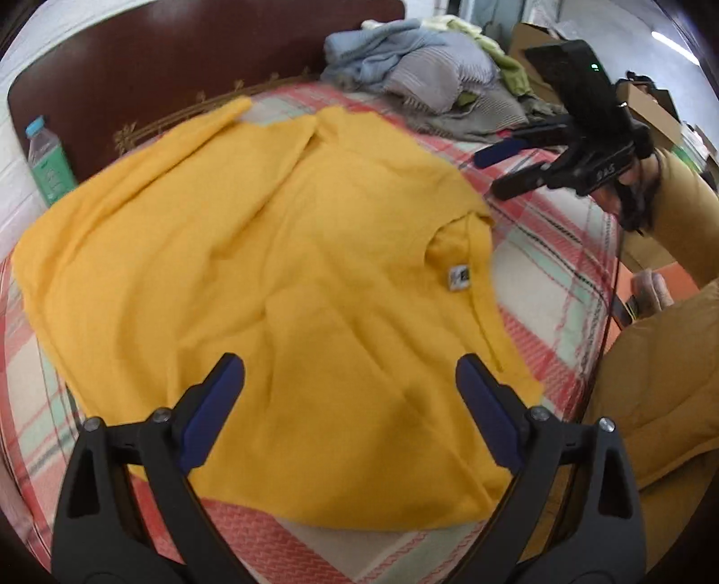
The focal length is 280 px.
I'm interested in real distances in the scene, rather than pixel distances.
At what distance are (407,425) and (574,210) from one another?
0.337 metres

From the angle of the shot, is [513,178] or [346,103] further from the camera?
[346,103]

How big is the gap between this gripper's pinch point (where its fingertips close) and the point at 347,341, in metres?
0.011

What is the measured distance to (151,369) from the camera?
0.135 m

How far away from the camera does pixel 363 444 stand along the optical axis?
112mm

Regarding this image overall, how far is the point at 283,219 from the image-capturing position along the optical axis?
0.200 metres

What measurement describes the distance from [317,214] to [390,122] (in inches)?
9.36

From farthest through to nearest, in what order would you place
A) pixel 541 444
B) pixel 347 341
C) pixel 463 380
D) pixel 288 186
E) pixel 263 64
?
pixel 263 64
pixel 288 186
pixel 347 341
pixel 463 380
pixel 541 444

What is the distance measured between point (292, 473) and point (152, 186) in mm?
293

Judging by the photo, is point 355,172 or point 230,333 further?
point 355,172

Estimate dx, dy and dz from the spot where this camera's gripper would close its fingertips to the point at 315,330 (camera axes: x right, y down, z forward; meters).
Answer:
(-0.018, -0.008, 0.014)

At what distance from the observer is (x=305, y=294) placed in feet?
0.529

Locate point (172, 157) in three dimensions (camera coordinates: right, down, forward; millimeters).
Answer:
(-197, -137, 241)

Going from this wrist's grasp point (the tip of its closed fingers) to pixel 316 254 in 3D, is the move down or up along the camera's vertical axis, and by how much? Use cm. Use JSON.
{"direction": "up", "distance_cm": 5.2}

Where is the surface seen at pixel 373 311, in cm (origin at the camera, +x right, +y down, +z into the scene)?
(1.4, 1.8, 16.0)

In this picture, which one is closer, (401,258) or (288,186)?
(401,258)

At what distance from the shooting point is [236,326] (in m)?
0.148

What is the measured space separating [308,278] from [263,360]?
0.189 feet

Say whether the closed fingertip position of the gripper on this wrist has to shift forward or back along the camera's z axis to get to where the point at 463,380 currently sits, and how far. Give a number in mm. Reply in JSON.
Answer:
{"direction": "back", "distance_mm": 32}

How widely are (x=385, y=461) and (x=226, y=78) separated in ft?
1.797

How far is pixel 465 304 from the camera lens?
0.167m

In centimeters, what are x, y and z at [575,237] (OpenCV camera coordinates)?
(25.3, -4.7, 22.7)

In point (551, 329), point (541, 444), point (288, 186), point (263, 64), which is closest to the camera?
point (541, 444)

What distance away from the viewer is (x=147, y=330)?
0.482 feet

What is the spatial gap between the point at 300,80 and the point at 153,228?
1.454 ft

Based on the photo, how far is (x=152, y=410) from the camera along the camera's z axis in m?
0.121

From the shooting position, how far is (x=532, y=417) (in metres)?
0.063
